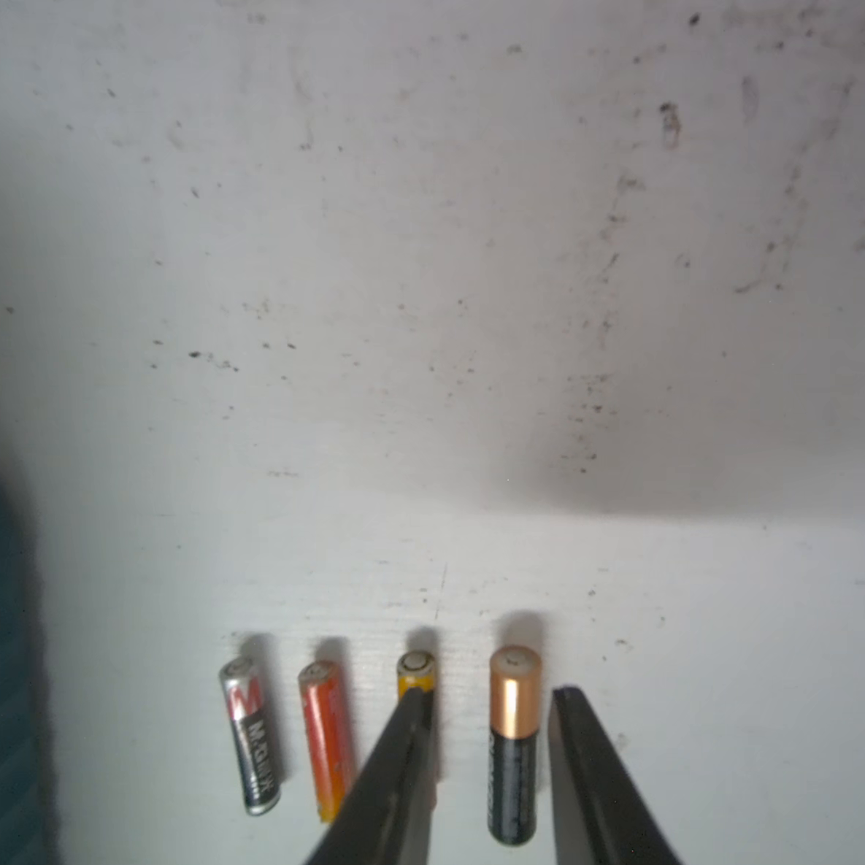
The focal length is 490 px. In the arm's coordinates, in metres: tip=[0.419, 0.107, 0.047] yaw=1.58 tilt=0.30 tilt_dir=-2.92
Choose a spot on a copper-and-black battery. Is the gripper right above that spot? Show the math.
Copper-and-black battery: pixel (512, 760)
Going straight down, the gripper lands at: (491, 609)
Error right in the image: about 0.006 m
Error up in the image: about -0.034 m
Image right, in the arm's axes = (cos(yaw), sin(yaw)) = (cos(1.58), sin(1.58)) = (-0.009, 1.000)
Image up, in the arm's axes = (-sin(yaw), cos(yaw)) = (-1.000, -0.009)
Move = error right * image right + error up * image up = 0.006 * (-0.009, 1.000) + (-0.034) * (-1.000, -0.009) = (0.034, 0.006) m
New position = tip + move = (0.419, 0.107) + (0.034, 0.006) = (0.453, 0.113) m
Distance to move = sqrt(0.034^2 + 0.006^2) = 0.035 m
Lined up (within 0.02 m)? 0.035 >= 0.02, so no
